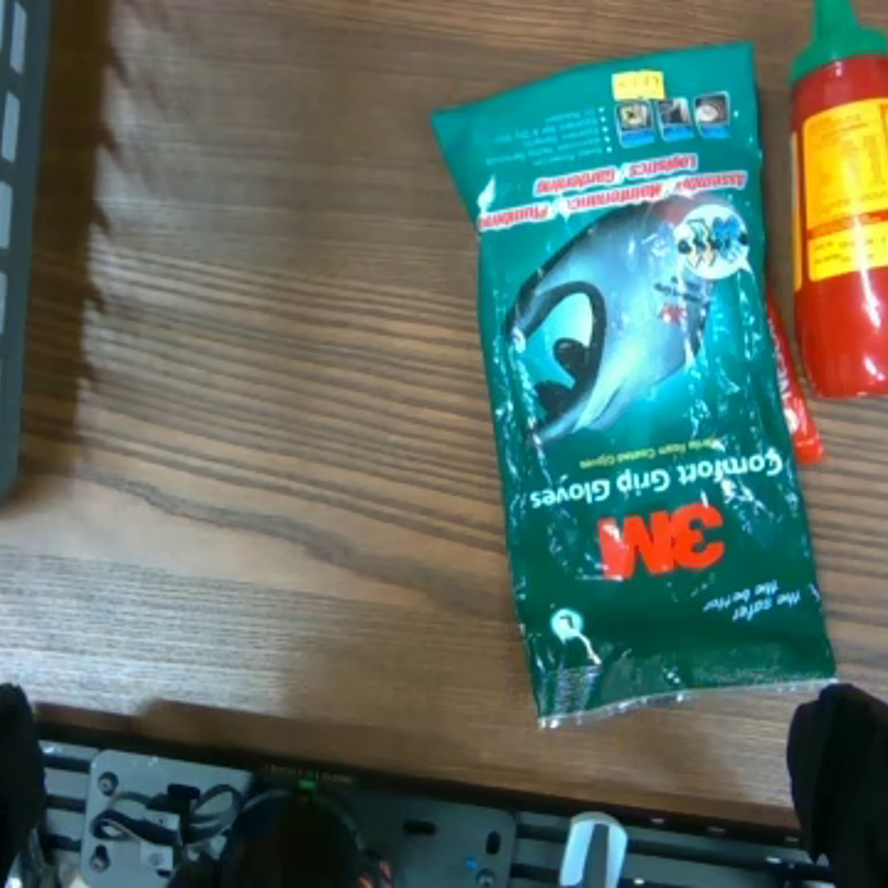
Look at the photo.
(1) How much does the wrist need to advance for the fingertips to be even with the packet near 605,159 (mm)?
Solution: 288 mm
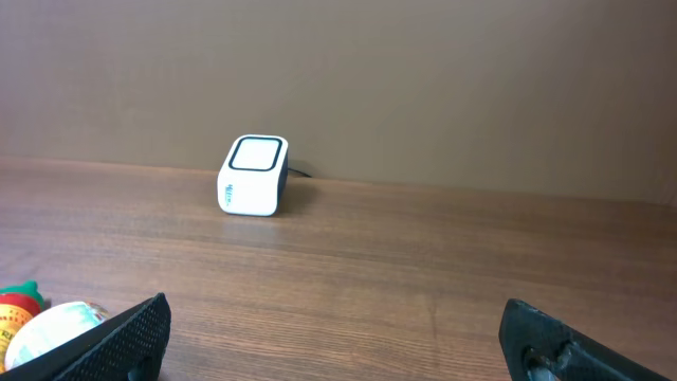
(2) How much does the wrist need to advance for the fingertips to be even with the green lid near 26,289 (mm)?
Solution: 168 mm
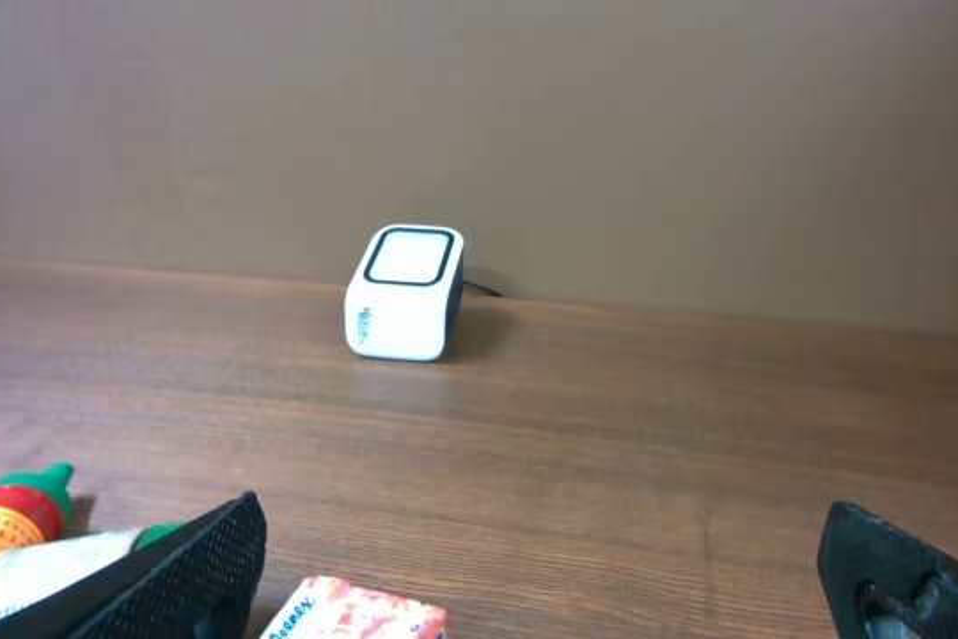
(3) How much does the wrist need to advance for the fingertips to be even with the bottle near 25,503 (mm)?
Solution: 151 mm
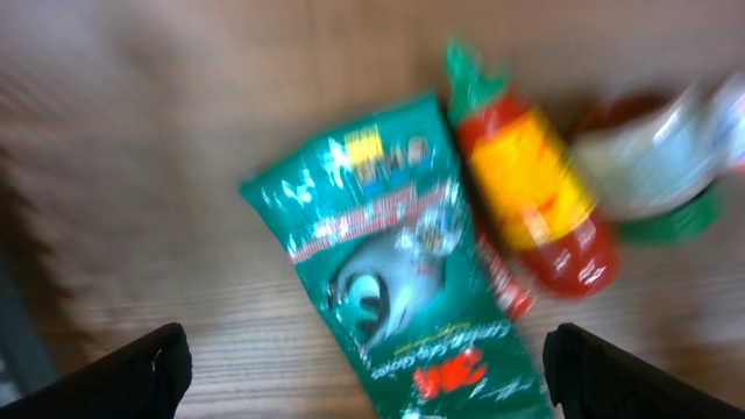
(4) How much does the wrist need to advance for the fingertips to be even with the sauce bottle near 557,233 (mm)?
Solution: 131 mm
